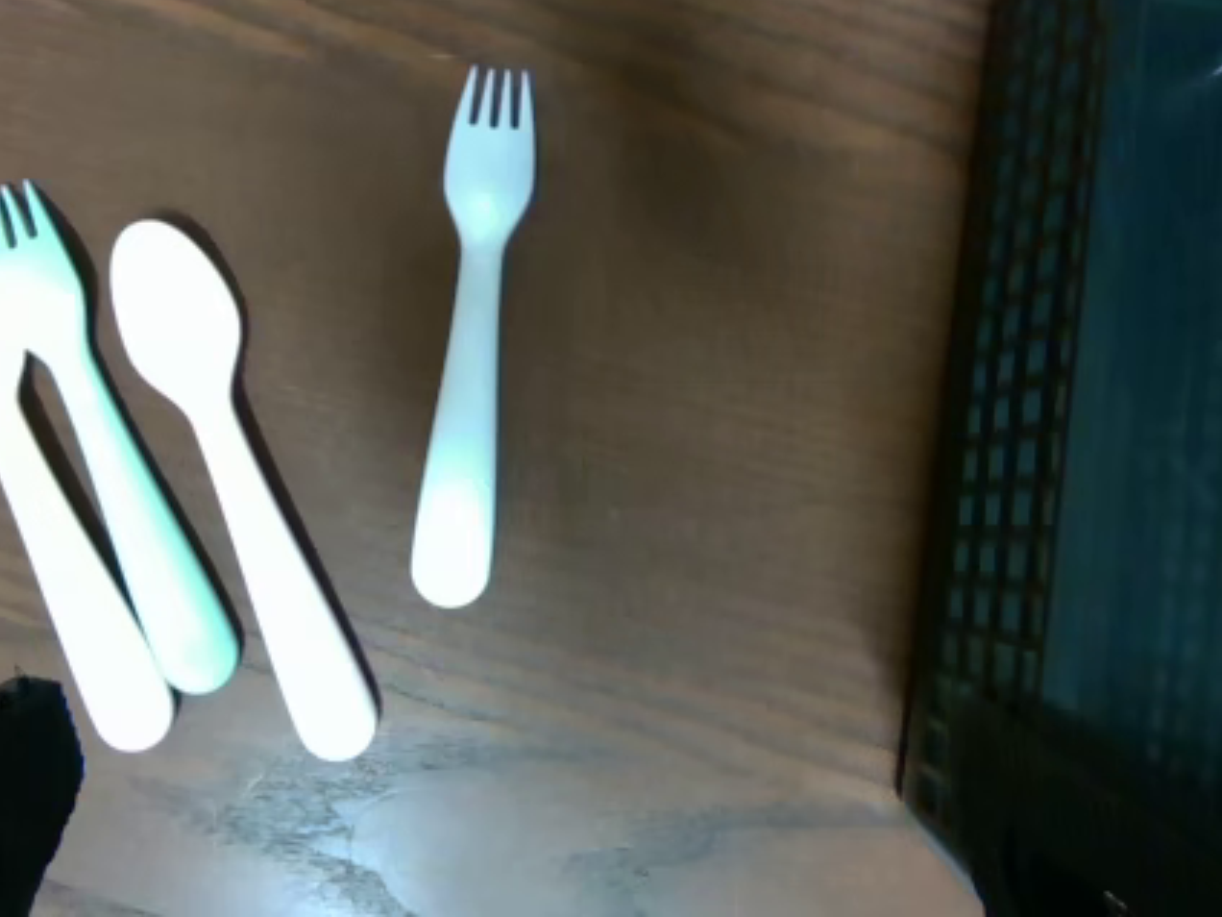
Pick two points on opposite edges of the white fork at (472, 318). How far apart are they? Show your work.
Physical size ≈ 16.0 cm
Opposite edges: (441, 606), (500, 73)
Size in pixels = √((500 - 441)² + (606 - 73)²) = 536 px
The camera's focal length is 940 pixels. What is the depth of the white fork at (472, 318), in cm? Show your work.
Depth = focal length × physical size / size in pixels = 940 × 16.0 / 536 = 28.1 cm
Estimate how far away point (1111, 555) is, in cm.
26.8
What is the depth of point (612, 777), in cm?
26.1
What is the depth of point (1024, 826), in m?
0.081
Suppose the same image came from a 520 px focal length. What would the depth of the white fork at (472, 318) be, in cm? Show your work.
Depth = focal length × physical size / size in pixels = 520 × 16.0 / 536 = 15.5 cm
